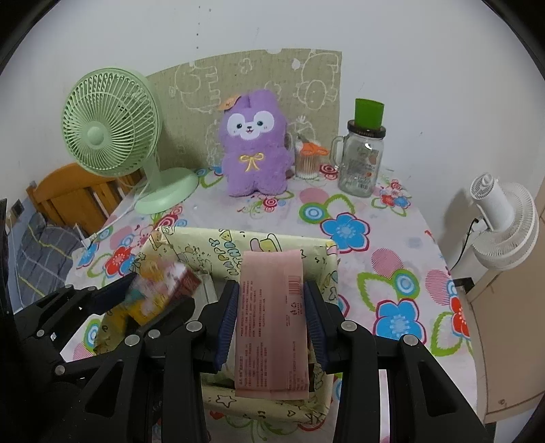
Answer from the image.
**Question:** Which is nearest the camera out of the point at column 411, row 310 and the point at column 174, row 153?
**Answer:** point at column 411, row 310

**Question:** In this image, which is closer: the point at column 167, row 270 or the point at column 172, row 188?
**Answer:** point at column 167, row 270

**Question:** Depth to the point at column 405, row 318, please. Measure in meters. No need to be exact. Number only.
**Answer:** 0.21

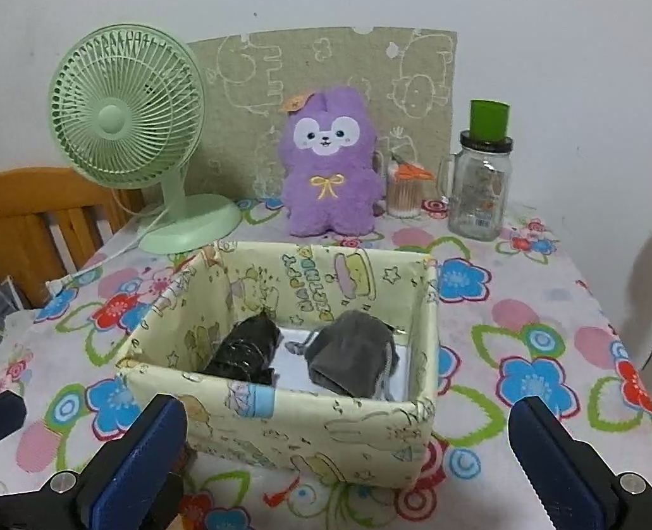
**Question:** Which is nearest the camera out of the point at column 319, row 388 and the point at column 594, row 286?
**Answer:** point at column 319, row 388

**Question:** In this image, which is closer: the point at column 427, row 313 or the point at column 424, row 221?
**Answer:** point at column 427, row 313

**Question:** Depth to the point at column 28, row 381, please. Measure in meters. No need to be exact. Number only.
**Answer:** 0.32

